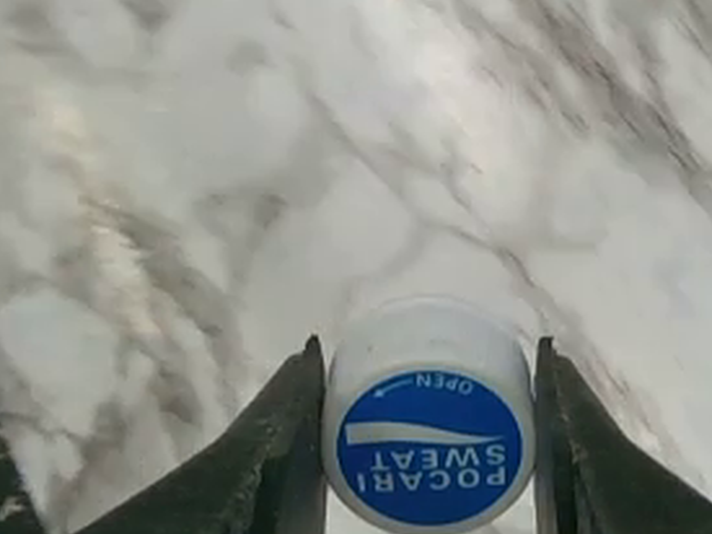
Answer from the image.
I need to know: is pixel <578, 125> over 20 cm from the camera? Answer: Yep.
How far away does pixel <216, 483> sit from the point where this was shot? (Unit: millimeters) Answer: 99 mm.
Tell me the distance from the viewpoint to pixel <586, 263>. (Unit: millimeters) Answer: 375 mm.
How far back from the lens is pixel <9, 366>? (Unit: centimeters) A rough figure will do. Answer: 40 cm.
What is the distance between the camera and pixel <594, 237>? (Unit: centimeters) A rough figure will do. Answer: 38 cm.
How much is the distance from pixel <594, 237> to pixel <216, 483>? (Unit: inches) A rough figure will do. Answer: 12 in.
